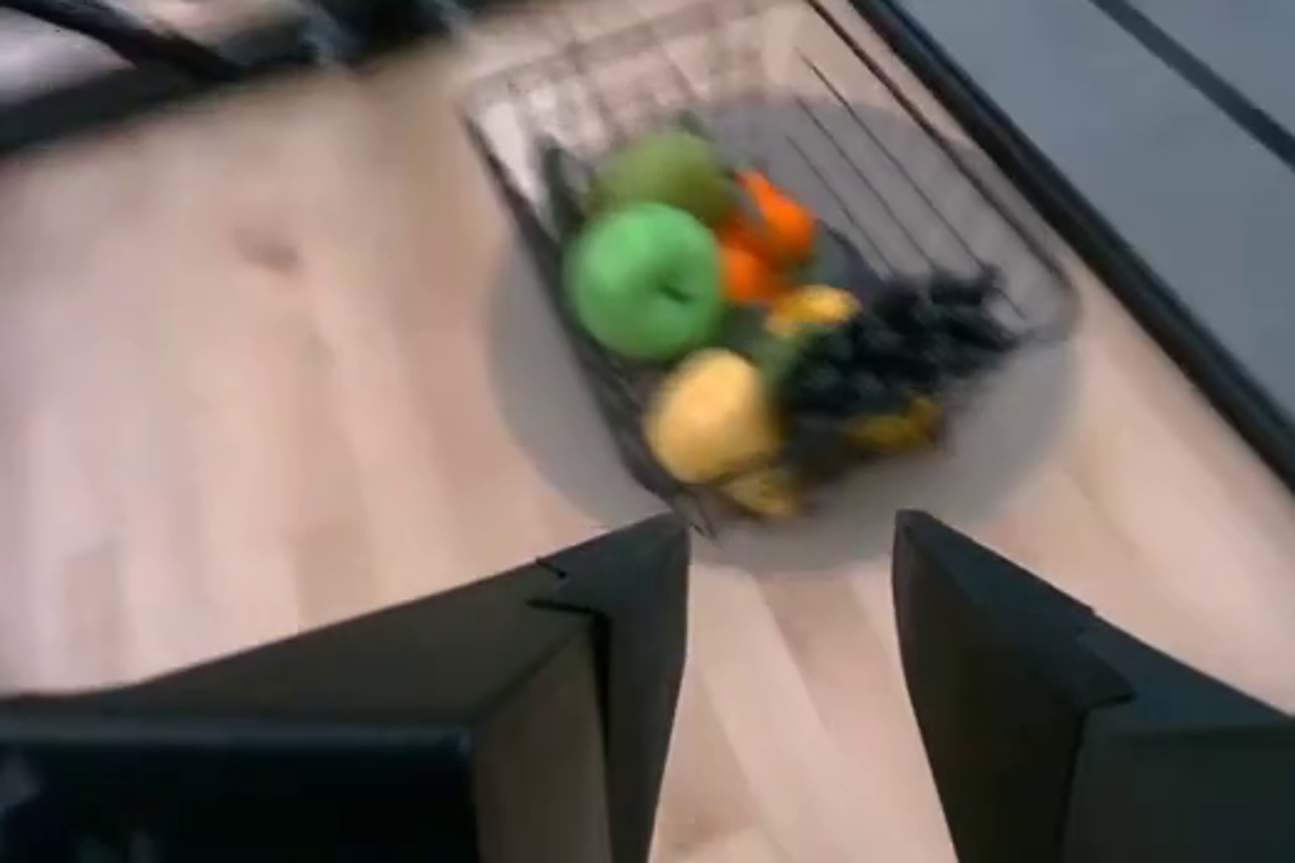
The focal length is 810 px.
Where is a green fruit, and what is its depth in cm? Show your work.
Location: (663, 169)
Edge pixels: (607, 164), (730, 183)
Apparent size = √((730 - 607)² + (183 - 164)²) = 124 px
Actual size ≈ 7.0 cm
Distance = focal length · actual size / apparent size = 810 · 7.0 / 124 = 45.7 cm
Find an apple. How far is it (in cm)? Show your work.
Location: (641, 269)
Edge pixels: (645, 204), (645, 360)
Apparent size = 360 - 204 = 156 px
Actual size ≈ 8.1 cm
Distance = focal length · actual size / apparent size = 810 · 8.1 / 156 = 42.1 cm
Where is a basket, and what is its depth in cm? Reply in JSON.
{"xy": [747, 68], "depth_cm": 61.2}
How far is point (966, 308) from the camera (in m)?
0.412
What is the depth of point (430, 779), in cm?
3.6
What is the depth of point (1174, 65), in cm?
166.3
